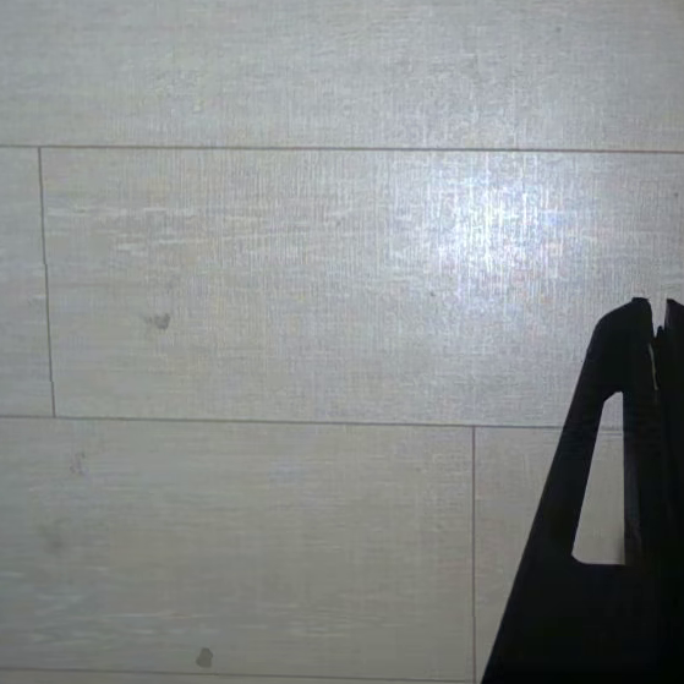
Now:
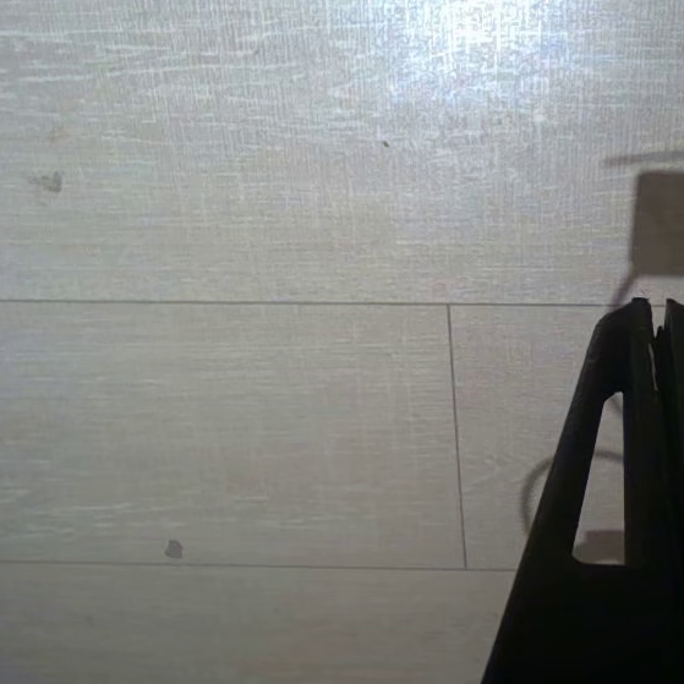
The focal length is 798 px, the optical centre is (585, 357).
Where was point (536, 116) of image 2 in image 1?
[552, 274]
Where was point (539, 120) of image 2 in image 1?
[554, 277]
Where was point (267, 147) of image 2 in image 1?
[338, 295]
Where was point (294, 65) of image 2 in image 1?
[366, 234]
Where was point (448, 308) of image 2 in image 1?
[473, 430]
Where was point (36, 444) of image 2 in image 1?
[99, 550]
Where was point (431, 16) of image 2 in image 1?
[474, 199]
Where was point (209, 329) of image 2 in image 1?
[270, 445]
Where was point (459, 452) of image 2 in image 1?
[475, 560]
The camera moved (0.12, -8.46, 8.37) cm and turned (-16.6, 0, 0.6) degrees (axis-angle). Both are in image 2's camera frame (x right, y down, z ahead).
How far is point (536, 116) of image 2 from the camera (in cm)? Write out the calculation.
In image 1: (552, 274)
Lens distortion: small
With the camera's turn undone = (552, 274) rotated by (16.6, 0, -0.6) degrees = (547, 26)
Shift in y = 26 - 116 = -90 px
Pixels from centre = 26 - 357 = -331 px
Depth = (focal length × move down - pixels from centre × move ahead) / shift = (798 × (-8.46) - (-331) × 8.37) / (-90) = (-6751.08 - (-2770.47)) / (-90) = -3980.61 / (-90) = 44.2 cm
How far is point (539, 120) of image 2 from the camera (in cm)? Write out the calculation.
In image 1: (554, 277)
Lens distortion: small
With the camera's turn undone = (554, 277) rotated by (16.6, 0, -0.6) degrees = (549, 30)
Shift in y = 30 - 120 = -90 px
Pixels from centre = 30 - 357 = -327 px
Depth = (focal length × move down - pixels from centre × move ahead) / shift = (798 × (-8.46) - (-327) × 8.37) / (-90) = (-6751.08 - (-2736.99)) / (-90) = -4014.09 / (-90) = 44.6 cm
